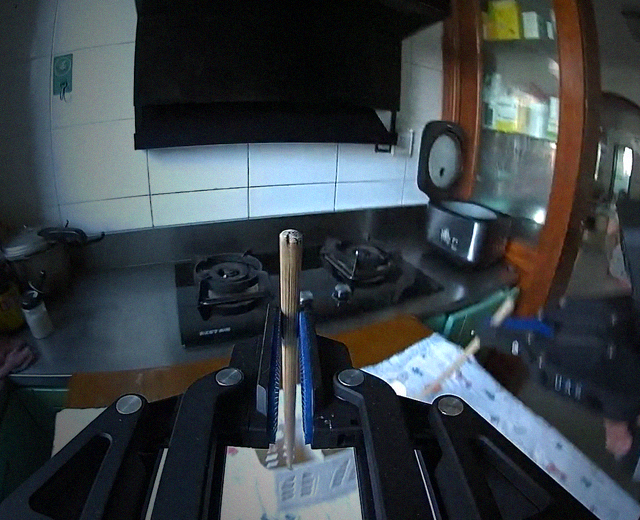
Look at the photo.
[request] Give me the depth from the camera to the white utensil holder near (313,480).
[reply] 29.9 centimeters from the camera.
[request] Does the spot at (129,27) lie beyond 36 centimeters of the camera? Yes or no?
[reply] yes
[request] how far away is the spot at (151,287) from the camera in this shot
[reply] It's roughly 83.5 centimeters from the lens.
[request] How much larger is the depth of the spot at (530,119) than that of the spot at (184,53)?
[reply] Something like 24.4 centimeters.
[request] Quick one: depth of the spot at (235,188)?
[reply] 102.4 centimeters, roughly.
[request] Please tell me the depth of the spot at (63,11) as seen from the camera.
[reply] I'd estimate 51.8 centimeters.
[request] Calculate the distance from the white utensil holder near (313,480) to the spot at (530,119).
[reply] roughly 127.8 centimeters
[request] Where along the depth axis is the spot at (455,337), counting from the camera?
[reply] Maybe 91.4 centimeters.
